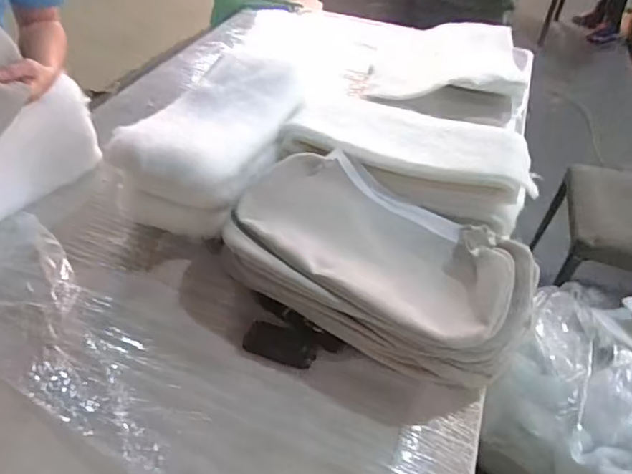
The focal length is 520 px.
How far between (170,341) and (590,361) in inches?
39.59

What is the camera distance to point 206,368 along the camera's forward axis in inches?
29.15

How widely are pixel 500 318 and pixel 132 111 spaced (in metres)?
1.015

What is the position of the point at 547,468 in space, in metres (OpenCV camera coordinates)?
(0.525, 0.525, 1.169)

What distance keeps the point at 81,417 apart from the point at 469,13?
2112 millimetres

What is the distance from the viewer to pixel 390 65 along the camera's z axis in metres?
1.495

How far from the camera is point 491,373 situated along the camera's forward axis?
0.745m

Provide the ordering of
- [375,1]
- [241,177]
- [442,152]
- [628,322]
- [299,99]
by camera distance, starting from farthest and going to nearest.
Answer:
[375,1] → [628,322] → [299,99] → [442,152] → [241,177]

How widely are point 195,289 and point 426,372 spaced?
1.327 feet

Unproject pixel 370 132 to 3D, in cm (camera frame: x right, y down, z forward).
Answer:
(10.9, -20.8, 102.8)

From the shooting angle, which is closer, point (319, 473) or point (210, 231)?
point (319, 473)

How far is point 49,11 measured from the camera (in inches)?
39.08

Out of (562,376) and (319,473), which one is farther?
(562,376)

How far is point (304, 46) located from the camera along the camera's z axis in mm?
1577

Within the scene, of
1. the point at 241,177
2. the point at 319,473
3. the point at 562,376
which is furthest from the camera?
the point at 562,376

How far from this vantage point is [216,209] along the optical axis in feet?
2.879

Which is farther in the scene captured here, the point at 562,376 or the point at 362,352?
the point at 562,376

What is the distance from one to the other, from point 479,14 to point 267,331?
1.893m

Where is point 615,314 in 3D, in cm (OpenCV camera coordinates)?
(83.7, 21.7, 144.3)

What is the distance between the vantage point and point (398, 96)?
1324 millimetres

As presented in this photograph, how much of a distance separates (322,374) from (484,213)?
16.96 inches

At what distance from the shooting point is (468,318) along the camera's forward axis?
0.710 m

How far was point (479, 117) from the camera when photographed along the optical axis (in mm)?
1304
